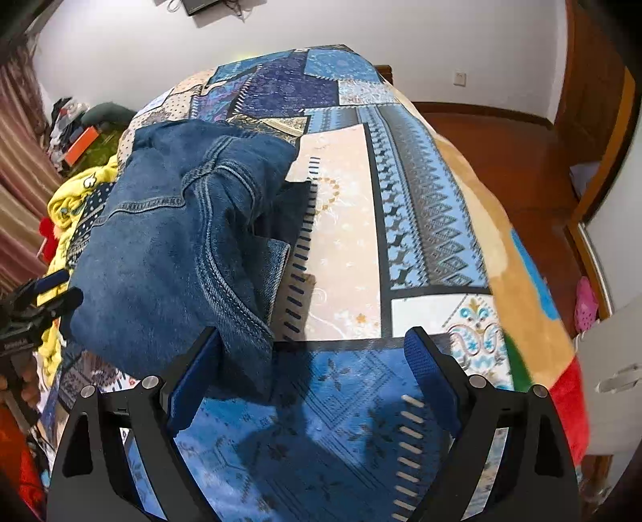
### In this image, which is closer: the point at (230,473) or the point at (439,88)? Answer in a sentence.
Of the two, the point at (230,473) and the point at (439,88), the one nearest the camera is the point at (230,473).

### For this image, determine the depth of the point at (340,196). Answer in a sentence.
The point at (340,196) sits 9.0 inches from the camera.

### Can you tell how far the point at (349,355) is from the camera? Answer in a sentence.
The distance between the camera and the point at (349,355) comes out to 5.9 inches.

